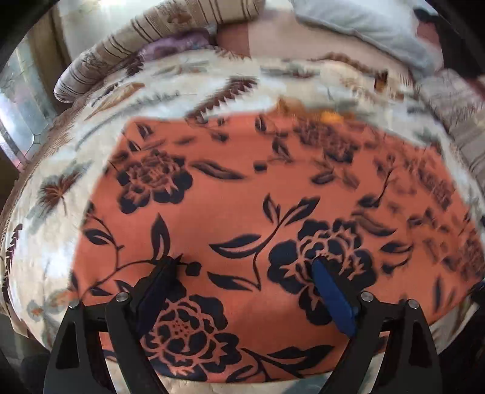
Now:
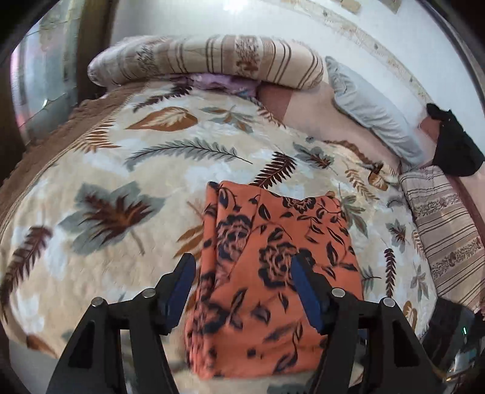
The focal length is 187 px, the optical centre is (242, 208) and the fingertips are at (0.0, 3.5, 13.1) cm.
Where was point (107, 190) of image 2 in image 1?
[56, 175]
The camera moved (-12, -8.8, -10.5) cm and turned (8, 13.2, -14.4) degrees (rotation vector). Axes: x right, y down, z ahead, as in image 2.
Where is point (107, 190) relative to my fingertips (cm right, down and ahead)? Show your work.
Match in image 1: (56, 175)
Lens distortion: too large to triangulate
Depth by eye: about 23.3 cm
Right of the camera: about -20.9 cm
Down from the camera: about -2.7 cm
From the fingertips = (right, down, depth) - fingertips = (-20.9, -2.7, 23.3) - (0.0, 3.5, 13.1) = (-20.9, -6.2, 10.2) cm
Between the fingers? no
